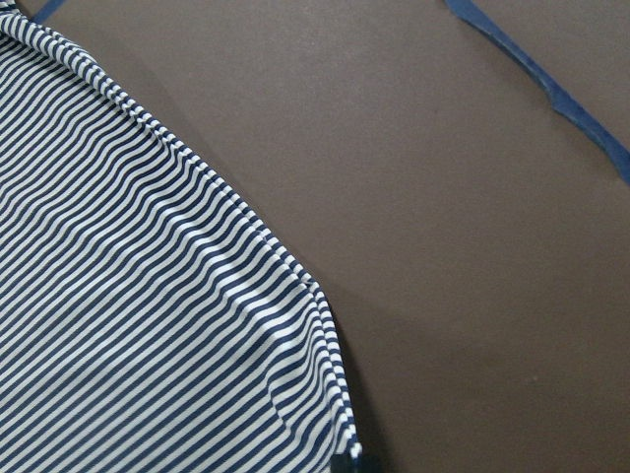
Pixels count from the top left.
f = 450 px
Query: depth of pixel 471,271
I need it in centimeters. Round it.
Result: Looks like 21 centimeters.
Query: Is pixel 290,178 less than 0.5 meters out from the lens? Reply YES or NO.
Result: YES
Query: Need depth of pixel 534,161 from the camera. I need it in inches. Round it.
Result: Looks like 8 inches.
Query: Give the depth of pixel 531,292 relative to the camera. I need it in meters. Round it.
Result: Its depth is about 0.20 meters.
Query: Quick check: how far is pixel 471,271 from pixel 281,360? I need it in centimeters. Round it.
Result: I'd say 10 centimeters.
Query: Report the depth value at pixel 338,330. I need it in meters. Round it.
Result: Approximately 0.22 meters.
